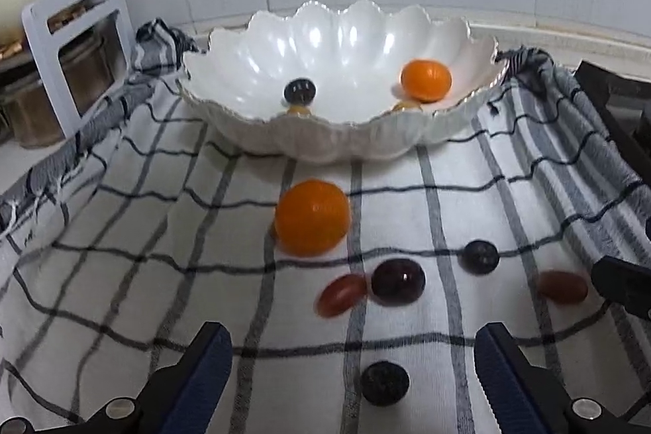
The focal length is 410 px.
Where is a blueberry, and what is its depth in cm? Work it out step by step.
Location: (385, 383)
Edge pixels: (359, 383), (409, 383)
Size in the image = 409 - 359 = 50 px
Real size ~ 2.3 cm
Depth = focal length * real size / size in the image = 410 * 2.3 / 50 = 18.9 cm
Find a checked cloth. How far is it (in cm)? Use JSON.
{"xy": [93, 334], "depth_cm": 20.4}
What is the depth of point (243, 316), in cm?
21.6
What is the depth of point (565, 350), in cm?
18.9
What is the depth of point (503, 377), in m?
0.089
